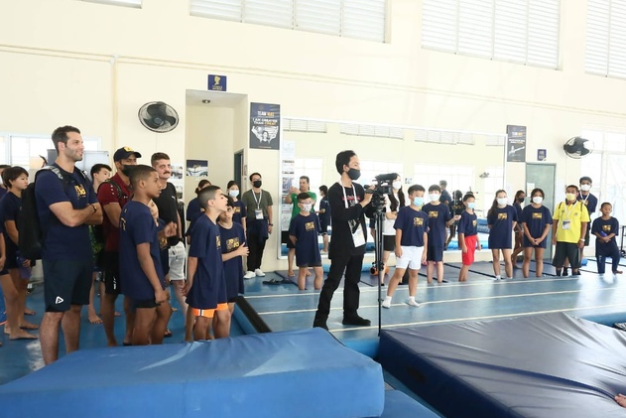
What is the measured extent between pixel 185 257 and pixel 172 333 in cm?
75

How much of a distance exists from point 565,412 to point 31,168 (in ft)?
23.6

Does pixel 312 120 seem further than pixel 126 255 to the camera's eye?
Yes

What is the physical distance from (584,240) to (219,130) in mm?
7771

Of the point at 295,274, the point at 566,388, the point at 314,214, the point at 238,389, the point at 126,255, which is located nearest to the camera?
the point at 238,389

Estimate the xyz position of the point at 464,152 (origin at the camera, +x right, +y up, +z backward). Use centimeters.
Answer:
(365, 136, -1139)

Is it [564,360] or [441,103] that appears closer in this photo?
[564,360]

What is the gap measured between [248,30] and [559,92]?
6.74 metres

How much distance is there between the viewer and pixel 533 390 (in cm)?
254

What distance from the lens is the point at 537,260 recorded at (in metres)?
8.24

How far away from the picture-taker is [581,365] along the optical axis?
2925 mm

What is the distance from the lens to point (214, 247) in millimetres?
3509

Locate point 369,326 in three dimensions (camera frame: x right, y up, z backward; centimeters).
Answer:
(58, -120, -485)

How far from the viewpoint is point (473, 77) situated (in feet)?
31.2

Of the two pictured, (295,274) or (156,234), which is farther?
(295,274)

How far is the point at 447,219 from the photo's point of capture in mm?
7614

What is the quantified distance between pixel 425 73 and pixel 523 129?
8.34 feet

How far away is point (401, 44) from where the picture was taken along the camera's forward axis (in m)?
8.93

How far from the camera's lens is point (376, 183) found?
173 inches

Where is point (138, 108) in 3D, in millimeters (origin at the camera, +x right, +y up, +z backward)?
(-2688, 1543, -7482)

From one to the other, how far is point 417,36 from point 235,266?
22.5 ft

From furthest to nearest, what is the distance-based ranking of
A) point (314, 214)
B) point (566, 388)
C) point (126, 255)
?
point (314, 214) → point (126, 255) → point (566, 388)

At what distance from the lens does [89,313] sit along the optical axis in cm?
517
